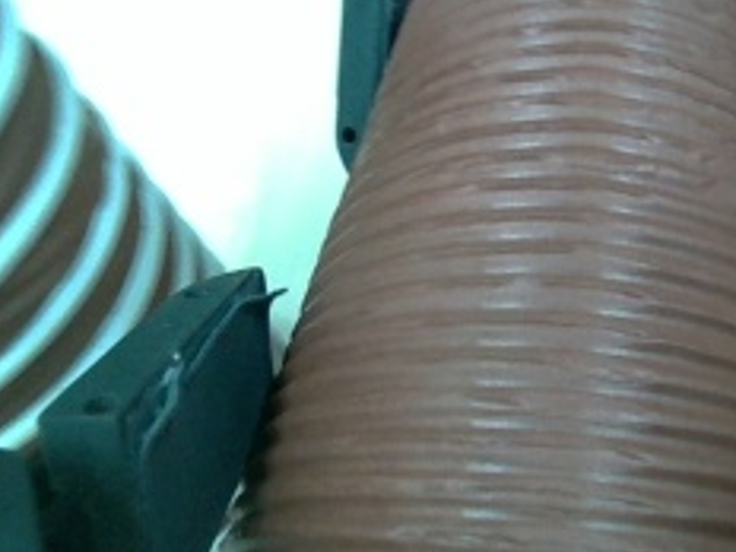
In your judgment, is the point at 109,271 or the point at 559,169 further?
the point at 109,271

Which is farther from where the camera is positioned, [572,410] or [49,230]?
[49,230]

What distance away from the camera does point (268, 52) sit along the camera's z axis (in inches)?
12.18

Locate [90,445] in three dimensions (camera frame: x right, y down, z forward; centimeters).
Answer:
(-2.5, 1.5, 6.7)

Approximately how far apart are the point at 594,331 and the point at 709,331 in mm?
12

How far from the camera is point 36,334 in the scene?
0.395 feet

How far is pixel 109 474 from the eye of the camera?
0.222 feet

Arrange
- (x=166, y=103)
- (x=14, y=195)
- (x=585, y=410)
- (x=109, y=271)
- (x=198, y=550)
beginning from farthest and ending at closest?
(x=166, y=103) > (x=109, y=271) > (x=14, y=195) > (x=198, y=550) > (x=585, y=410)

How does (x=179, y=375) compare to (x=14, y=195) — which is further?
(x=14, y=195)

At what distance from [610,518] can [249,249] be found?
0.685 ft

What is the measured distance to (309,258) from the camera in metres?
0.244

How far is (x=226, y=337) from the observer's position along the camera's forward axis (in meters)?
0.083

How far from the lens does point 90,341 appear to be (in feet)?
0.433

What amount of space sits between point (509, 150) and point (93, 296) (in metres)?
0.087

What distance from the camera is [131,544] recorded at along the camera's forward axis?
0.071 meters

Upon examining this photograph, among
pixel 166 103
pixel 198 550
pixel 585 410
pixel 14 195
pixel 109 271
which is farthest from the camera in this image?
pixel 166 103

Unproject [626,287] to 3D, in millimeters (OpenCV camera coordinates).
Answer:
(24, 1, 62)

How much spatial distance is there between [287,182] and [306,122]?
3.1 centimetres

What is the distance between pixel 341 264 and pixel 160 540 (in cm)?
3.3

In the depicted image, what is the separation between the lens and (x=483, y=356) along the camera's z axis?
63mm

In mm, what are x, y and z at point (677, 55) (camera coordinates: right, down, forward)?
(36, -26, 75)

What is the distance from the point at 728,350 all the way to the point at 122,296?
11.0cm

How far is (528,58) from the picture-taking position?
0.250 ft
